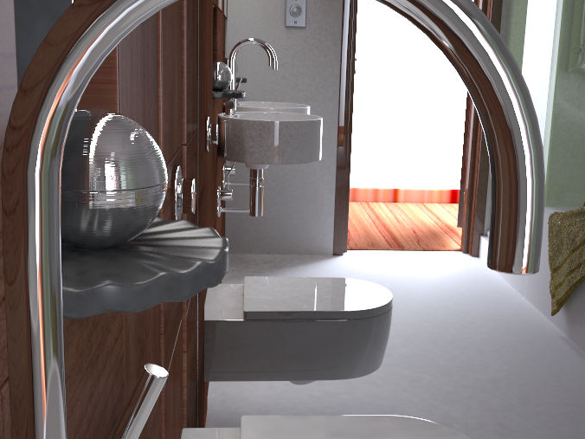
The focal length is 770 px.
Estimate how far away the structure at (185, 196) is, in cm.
122.1
